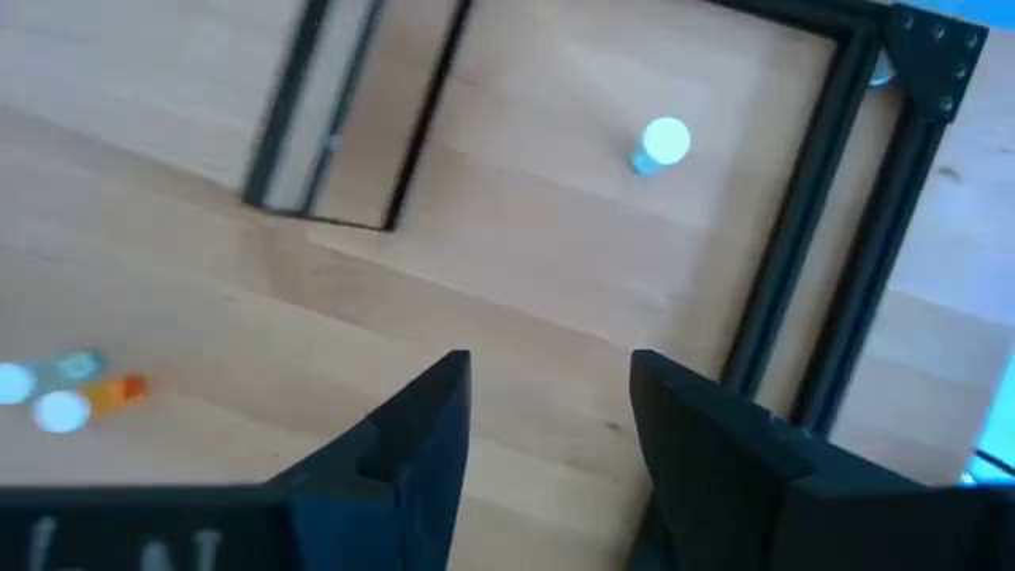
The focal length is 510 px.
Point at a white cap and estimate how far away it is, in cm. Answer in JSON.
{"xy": [61, 411], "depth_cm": 32.5}
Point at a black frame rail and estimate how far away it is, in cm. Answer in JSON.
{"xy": [931, 45], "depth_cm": 31.9}
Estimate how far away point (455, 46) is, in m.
0.358
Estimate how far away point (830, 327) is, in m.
0.341
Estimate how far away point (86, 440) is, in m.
0.392
